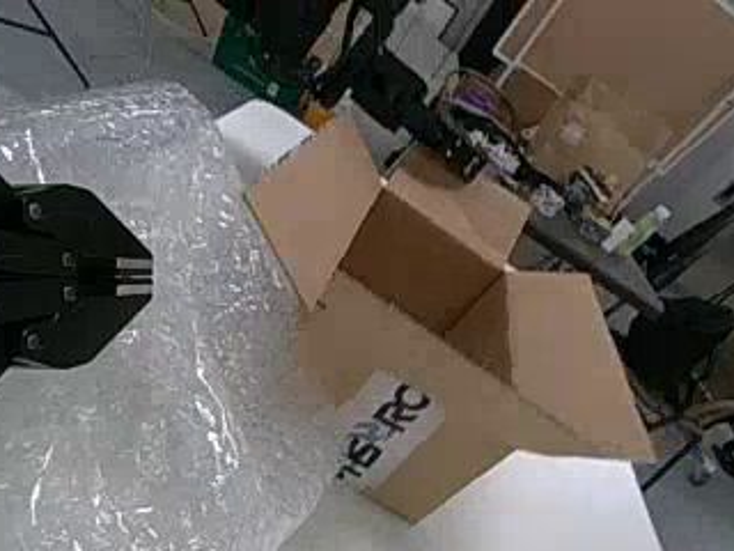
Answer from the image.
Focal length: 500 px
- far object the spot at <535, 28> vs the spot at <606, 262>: spot at <535, 28>
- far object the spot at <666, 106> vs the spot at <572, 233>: spot at <666, 106>
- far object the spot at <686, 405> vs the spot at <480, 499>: spot at <686, 405>
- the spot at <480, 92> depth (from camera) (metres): 2.92
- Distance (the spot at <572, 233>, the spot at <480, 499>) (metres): 1.21
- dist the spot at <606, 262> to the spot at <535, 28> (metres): 2.09
